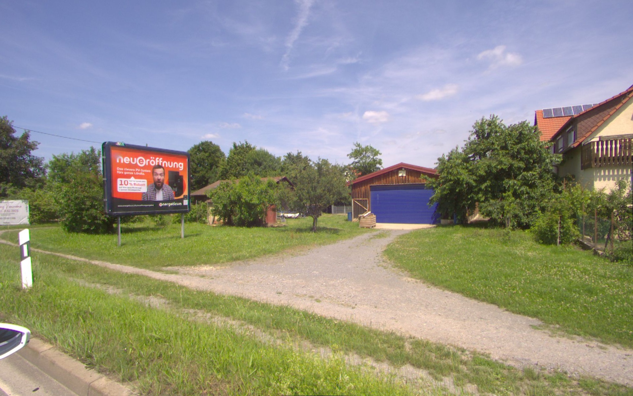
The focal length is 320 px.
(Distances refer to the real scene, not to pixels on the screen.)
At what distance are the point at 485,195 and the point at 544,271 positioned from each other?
1260 centimetres

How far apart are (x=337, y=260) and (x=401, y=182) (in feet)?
59.0

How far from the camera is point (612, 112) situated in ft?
54.7

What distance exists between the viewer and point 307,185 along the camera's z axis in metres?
17.6

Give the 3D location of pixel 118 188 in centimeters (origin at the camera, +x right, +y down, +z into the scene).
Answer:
(-798, -61, 1301)

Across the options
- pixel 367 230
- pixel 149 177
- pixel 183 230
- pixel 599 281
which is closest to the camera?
pixel 599 281

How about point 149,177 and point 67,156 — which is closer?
point 149,177

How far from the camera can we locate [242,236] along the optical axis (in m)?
16.0

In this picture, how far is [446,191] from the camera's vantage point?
20386 mm

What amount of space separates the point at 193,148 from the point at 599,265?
6111 centimetres

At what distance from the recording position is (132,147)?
44.2 ft

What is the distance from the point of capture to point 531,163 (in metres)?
19.4

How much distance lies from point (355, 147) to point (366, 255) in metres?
51.8

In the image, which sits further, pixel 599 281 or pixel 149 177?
pixel 149 177

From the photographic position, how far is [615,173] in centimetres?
1480

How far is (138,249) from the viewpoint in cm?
1214

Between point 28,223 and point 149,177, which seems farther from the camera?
point 28,223

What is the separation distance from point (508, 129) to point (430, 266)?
14410 mm

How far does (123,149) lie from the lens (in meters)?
13.2

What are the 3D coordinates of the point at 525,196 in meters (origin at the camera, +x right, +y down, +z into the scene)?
(11.84, -0.44, 18.34)

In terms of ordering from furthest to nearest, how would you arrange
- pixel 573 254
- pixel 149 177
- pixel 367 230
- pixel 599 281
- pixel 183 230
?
pixel 367 230 → pixel 183 230 → pixel 149 177 → pixel 573 254 → pixel 599 281

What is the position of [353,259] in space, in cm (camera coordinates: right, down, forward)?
(130, 186, 1133)

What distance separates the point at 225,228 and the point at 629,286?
18.8m
